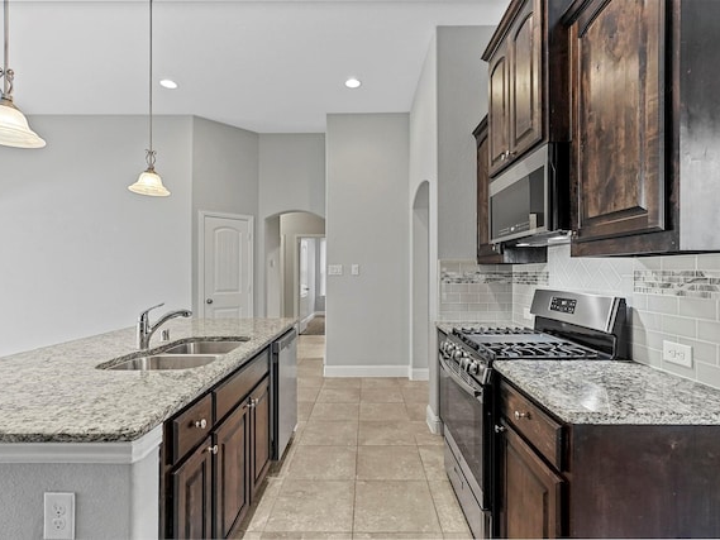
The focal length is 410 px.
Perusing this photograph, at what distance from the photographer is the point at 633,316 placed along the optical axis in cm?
177

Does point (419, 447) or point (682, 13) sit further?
point (419, 447)

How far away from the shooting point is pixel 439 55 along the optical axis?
10.7ft

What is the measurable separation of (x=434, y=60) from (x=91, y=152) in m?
4.32

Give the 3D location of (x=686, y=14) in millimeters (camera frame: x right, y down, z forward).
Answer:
(900, -704, 1121)

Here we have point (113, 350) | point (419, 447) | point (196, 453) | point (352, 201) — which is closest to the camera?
point (196, 453)

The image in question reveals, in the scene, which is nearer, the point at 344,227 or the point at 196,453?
the point at 196,453

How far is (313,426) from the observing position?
11.0 feet

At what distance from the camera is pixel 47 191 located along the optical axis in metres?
5.12

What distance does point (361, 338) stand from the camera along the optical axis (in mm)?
5000

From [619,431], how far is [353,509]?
1.56 m

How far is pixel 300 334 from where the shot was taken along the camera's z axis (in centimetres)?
830

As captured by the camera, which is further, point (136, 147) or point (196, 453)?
point (136, 147)

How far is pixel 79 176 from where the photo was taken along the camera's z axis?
202 inches

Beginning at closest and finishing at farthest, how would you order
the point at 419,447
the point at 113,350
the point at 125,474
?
the point at 125,474 < the point at 113,350 < the point at 419,447

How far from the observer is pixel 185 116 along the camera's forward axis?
5.15m

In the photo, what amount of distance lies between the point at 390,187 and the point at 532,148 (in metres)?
3.18

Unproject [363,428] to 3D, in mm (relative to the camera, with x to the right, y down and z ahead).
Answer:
(34, 1273, 3322)

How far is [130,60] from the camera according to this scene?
392cm

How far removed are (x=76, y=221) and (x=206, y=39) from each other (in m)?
3.00

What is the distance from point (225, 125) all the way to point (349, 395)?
3.80 m

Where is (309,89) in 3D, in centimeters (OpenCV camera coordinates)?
(-54, -194, 444)

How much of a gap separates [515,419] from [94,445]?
4.32 feet
